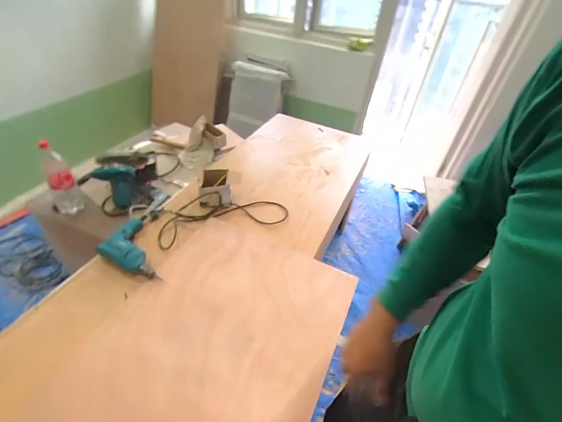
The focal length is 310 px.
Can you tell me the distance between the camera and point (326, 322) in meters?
0.86

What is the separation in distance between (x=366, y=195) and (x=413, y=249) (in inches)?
77.35

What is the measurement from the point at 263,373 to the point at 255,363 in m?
0.03

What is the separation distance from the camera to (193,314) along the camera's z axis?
2.698 feet

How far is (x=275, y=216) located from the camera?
3.797 feet

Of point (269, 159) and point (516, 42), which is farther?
point (516, 42)

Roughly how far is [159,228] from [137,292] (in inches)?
9.98

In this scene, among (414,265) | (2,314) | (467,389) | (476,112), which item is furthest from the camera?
(476,112)

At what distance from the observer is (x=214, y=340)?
2.620ft

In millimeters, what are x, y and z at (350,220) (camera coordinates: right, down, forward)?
(480, 65, 2134)

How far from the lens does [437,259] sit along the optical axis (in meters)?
0.46

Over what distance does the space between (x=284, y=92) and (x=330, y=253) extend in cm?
127.8

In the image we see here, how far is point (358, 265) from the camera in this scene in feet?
5.96

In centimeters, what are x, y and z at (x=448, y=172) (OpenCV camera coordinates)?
(122.5, -28.3, 224.4)

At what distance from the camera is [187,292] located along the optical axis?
0.85 m

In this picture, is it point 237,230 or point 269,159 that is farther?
point 269,159

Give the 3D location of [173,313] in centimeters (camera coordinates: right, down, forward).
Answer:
(-28.1, 27.0, 80.7)

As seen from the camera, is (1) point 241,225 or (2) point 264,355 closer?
(2) point 264,355

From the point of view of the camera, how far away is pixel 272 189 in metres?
1.32

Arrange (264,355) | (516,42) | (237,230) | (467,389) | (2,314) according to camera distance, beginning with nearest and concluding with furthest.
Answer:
(467,389), (264,355), (237,230), (2,314), (516,42)

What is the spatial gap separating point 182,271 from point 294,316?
349mm

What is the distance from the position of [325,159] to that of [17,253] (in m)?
1.68

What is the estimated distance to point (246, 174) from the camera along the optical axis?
1336mm
